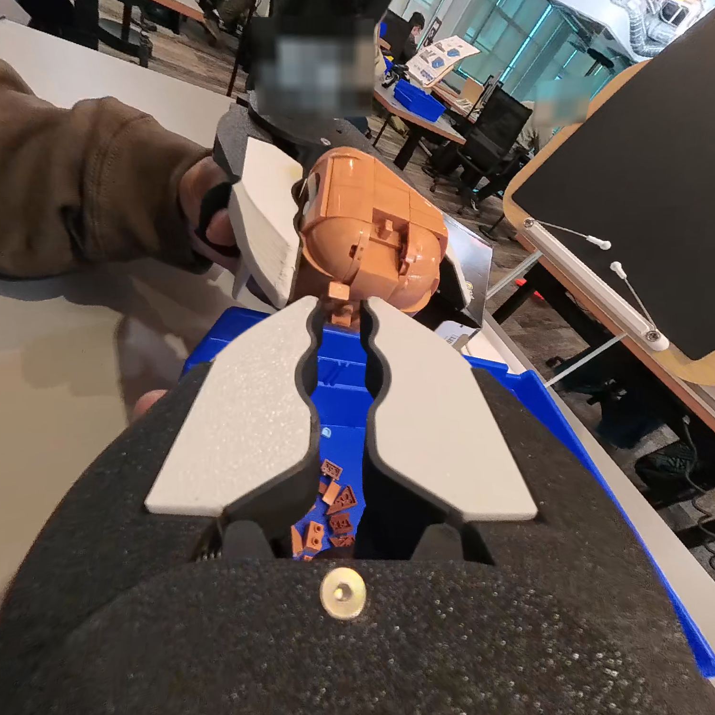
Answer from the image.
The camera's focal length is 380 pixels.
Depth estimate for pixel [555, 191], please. roughly 19.0 inches
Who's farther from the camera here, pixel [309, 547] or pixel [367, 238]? pixel [309, 547]
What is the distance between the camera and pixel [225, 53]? roughly 139.2 inches
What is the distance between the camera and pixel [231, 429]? roughly 3.1 inches
